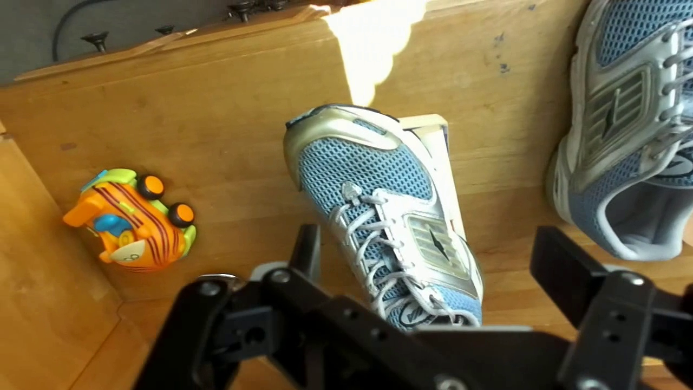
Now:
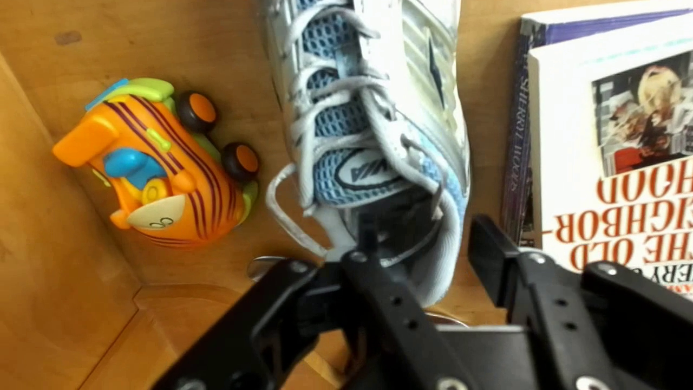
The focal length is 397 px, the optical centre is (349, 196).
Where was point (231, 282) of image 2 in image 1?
hidden
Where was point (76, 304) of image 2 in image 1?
[77, 316]
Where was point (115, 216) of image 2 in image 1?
[102, 255]
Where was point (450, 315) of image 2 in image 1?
hidden
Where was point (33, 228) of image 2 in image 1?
[48, 265]
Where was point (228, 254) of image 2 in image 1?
[182, 275]
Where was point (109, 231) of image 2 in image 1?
[98, 264]
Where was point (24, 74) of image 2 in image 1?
[39, 167]
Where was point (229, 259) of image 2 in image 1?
[183, 278]
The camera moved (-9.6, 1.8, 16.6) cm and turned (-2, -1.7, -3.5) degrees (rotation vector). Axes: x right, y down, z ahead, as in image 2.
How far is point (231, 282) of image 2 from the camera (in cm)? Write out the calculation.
Match in image 1: hidden, so can't triangulate
Depth by eye ≈ 36.8 cm
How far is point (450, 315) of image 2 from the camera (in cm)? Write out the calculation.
Match in image 1: hidden, so can't triangulate
Depth by eye ≈ 35.3 cm
